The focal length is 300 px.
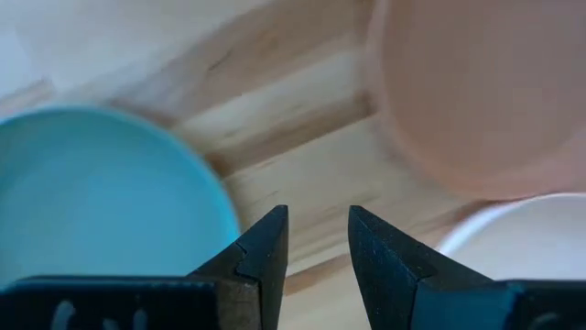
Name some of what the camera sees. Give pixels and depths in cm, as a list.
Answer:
- sage plate (92, 192): 19.7 cm
- brown plate (476, 92): 19.9 cm

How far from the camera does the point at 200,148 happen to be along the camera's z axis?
197mm

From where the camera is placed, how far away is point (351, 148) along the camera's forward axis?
0.203m

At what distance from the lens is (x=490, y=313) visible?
1.65 inches

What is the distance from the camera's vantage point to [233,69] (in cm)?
18.6

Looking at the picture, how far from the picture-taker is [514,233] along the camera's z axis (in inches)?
8.95

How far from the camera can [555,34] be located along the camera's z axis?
0.631ft

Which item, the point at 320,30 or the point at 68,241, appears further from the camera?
the point at 68,241

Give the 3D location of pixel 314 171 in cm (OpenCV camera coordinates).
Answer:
(1.3, 0.3, 20.6)

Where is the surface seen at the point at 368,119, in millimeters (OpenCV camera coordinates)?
(49, -32, 199)

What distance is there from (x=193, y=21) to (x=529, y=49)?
217 mm

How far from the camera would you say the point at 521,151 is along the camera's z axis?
0.212m

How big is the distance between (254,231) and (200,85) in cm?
13.5

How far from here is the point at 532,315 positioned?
3.7cm

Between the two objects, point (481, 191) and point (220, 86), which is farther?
point (481, 191)

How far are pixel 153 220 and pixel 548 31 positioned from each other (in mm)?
292

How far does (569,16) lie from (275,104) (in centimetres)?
19.8
